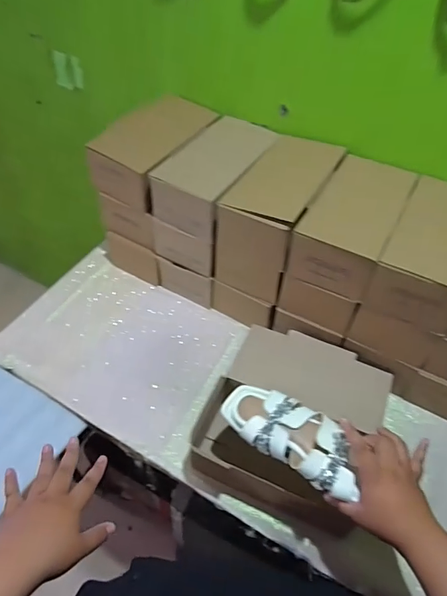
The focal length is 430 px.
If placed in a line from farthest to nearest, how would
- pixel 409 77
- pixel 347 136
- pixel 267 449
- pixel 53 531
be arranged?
pixel 347 136
pixel 409 77
pixel 267 449
pixel 53 531

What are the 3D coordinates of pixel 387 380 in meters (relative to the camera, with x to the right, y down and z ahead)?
(0.285, 0.145, 0.751)

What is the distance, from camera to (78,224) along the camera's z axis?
227.9cm

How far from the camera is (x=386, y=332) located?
2.515 ft

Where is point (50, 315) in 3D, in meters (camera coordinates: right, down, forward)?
(-0.380, 0.040, 0.936)

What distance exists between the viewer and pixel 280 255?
0.77 metres

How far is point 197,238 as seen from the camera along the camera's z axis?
2.765 ft

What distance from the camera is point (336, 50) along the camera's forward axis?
77.4 centimetres

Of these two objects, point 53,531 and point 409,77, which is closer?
point 53,531

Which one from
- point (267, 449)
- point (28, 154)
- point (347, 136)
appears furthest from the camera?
point (28, 154)

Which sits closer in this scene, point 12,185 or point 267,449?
point 267,449

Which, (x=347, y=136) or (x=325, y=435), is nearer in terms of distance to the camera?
(x=325, y=435)

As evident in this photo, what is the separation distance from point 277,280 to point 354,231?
166 mm

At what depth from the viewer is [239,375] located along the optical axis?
768 millimetres

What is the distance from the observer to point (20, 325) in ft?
3.03

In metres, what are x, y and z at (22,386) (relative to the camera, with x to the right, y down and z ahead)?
(-0.396, 0.175, 0.829)

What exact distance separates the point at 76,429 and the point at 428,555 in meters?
0.60

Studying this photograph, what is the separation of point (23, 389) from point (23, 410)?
50 millimetres

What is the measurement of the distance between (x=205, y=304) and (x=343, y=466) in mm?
495

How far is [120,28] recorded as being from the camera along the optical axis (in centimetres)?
98.3

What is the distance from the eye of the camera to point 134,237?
3.091ft

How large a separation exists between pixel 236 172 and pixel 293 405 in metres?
0.44

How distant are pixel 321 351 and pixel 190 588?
0.49m
